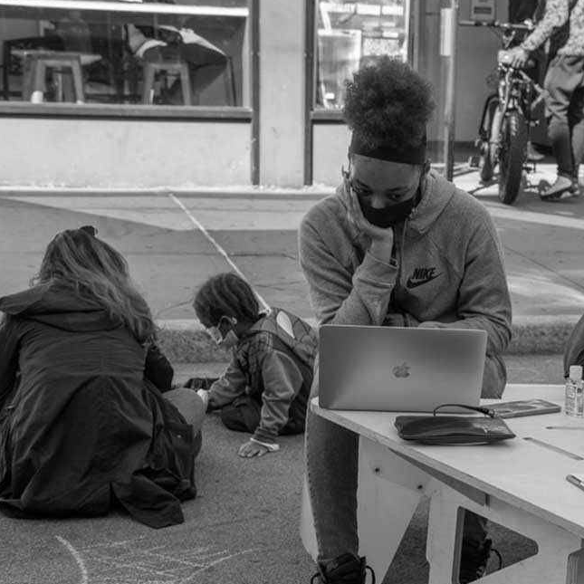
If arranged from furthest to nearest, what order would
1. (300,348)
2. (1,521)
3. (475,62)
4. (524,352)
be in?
(475,62)
(524,352)
(300,348)
(1,521)

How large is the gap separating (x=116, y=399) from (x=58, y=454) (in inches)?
10.6

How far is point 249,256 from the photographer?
25.5ft

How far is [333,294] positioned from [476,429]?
773mm

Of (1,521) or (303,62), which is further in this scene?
(303,62)

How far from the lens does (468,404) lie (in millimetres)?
3127

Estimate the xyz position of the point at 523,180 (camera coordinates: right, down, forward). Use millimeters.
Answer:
(1946, -935, 10022)

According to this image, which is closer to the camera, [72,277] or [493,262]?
[493,262]

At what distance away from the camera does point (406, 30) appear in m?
10.6

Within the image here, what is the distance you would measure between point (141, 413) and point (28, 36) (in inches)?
262

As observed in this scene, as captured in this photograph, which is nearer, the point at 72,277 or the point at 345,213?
the point at 345,213

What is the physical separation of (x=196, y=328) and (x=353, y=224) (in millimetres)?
2887

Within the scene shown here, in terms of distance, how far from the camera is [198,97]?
34.0 feet

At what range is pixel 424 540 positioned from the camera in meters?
3.97

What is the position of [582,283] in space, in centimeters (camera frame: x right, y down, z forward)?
(176, -5, 722)

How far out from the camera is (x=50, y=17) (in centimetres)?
1007

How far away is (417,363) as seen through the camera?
3058 millimetres

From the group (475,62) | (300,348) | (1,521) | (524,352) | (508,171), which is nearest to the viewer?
(1,521)

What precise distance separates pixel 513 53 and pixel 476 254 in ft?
20.9

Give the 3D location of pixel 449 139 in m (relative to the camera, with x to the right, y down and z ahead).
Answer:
(1.29, -1.25, 9.80)

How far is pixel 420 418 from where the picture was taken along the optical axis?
9.76ft

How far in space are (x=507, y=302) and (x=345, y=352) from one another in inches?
29.5

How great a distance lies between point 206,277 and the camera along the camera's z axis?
281 inches
